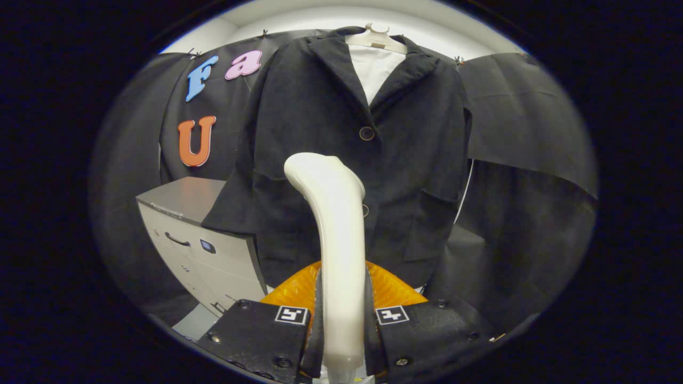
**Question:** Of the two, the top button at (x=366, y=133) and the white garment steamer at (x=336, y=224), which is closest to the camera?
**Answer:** The white garment steamer.

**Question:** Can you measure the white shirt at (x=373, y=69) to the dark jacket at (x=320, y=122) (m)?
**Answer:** 0.155 meters.

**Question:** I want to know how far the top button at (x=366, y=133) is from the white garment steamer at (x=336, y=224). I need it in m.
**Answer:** 0.157 meters.

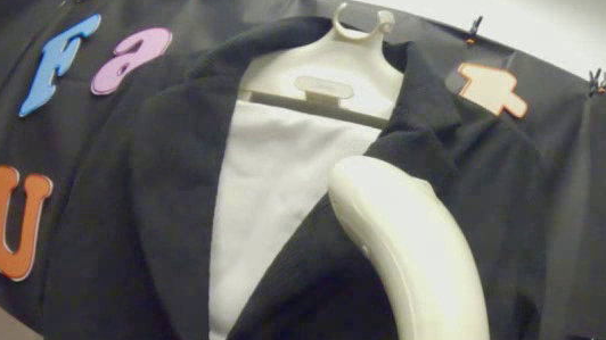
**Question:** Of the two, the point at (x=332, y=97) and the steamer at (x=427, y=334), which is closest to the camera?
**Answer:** The steamer at (x=427, y=334).

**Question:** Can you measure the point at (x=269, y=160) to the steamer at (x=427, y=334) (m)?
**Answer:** 0.174 meters.

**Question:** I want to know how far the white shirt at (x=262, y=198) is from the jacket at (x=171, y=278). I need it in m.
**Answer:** 0.081 meters.

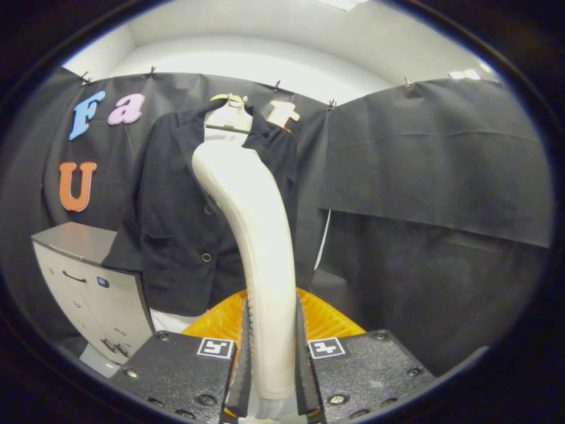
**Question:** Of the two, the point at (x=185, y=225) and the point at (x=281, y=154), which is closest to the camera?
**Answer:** The point at (x=185, y=225).

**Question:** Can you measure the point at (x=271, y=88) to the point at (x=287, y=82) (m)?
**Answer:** 0.135 meters.

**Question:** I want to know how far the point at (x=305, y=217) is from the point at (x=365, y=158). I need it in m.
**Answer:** 0.477 meters.

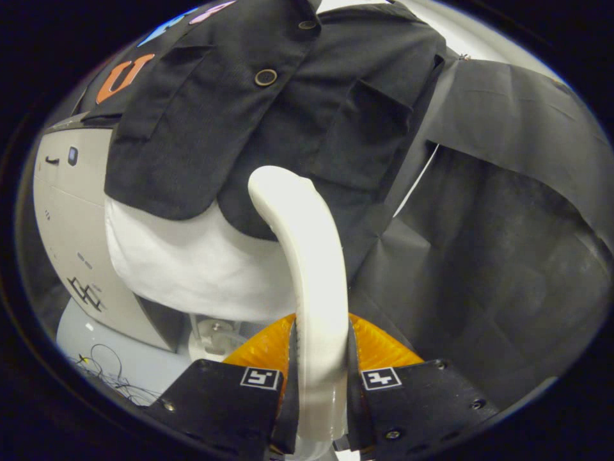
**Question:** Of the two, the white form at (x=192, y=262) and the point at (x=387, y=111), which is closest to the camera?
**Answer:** The point at (x=387, y=111).

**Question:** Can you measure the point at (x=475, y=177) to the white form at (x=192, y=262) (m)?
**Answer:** 0.776 meters.

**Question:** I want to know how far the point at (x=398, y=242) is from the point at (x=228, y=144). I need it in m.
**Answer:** 0.729 meters.

